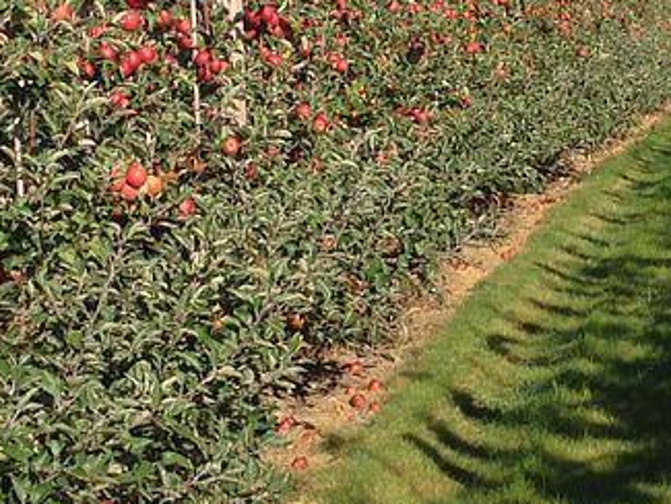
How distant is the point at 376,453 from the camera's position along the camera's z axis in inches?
252

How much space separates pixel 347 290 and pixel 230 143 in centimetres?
204

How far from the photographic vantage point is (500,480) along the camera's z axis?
6103 mm

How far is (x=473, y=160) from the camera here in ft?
33.2

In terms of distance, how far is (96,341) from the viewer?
4.07 metres

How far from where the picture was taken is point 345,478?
240 inches

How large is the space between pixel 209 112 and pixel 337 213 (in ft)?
4.39

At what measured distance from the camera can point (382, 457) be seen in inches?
251

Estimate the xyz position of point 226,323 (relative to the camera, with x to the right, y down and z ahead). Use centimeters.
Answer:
(-43, 28, 508)

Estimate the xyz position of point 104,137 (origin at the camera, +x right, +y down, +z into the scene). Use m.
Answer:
(-0.79, -0.39, 4.33)

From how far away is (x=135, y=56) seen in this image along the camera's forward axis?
458cm

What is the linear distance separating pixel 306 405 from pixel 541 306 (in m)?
2.72

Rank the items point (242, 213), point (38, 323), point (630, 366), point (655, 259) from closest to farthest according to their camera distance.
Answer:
1. point (38, 323)
2. point (242, 213)
3. point (630, 366)
4. point (655, 259)

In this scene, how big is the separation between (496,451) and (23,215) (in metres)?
3.37

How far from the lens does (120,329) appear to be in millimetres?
4163

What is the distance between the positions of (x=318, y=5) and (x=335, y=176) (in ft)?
4.03

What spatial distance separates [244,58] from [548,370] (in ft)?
10.1

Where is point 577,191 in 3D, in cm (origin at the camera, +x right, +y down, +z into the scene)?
(265, -67, 1365)

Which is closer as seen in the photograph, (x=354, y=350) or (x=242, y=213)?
(x=242, y=213)

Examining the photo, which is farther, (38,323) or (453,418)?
(453,418)

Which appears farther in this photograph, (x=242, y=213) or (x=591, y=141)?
(x=591, y=141)

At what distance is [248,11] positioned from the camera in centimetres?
606

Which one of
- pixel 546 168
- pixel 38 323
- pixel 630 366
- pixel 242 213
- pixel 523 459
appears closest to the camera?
pixel 38 323
